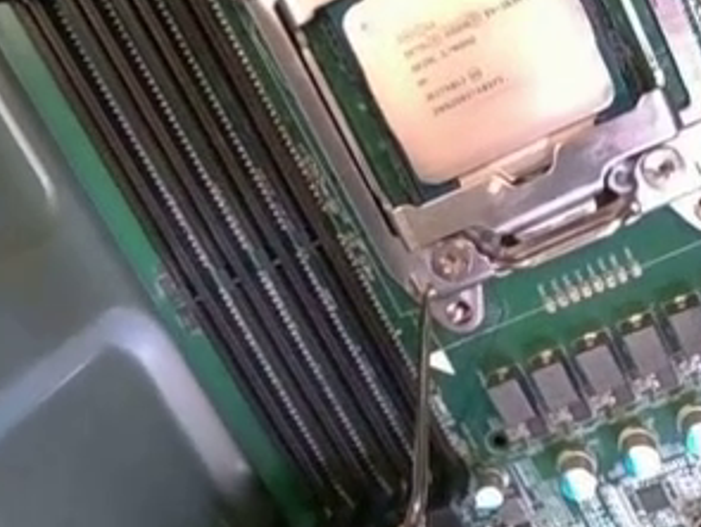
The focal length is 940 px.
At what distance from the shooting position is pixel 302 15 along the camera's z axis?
18.2 centimetres

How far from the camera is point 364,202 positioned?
199 mm

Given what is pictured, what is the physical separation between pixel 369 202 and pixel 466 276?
0.085 ft

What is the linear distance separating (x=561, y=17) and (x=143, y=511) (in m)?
0.127

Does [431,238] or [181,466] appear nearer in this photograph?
[431,238]

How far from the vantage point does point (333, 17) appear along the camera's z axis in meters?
0.183

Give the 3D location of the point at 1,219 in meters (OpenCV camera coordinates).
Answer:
(-0.067, -0.008, 0.190)

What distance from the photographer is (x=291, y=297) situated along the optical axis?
206mm

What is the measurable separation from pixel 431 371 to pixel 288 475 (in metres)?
0.045

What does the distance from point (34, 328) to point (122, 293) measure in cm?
3.1

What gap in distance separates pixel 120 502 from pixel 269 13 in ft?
0.332

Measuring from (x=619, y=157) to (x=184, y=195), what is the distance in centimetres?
9.1

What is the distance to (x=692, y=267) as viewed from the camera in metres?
0.188

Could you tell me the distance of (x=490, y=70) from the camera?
6.97 inches

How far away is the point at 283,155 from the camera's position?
196 mm

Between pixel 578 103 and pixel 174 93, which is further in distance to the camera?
pixel 174 93

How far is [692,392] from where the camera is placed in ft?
0.643

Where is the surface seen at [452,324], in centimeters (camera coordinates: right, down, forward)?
(2.2, 1.3, 20.2)

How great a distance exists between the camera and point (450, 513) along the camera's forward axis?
7.84 inches

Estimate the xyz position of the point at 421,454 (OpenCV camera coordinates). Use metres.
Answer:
(0.016, 0.041, 0.200)

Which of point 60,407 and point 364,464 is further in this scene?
point 364,464
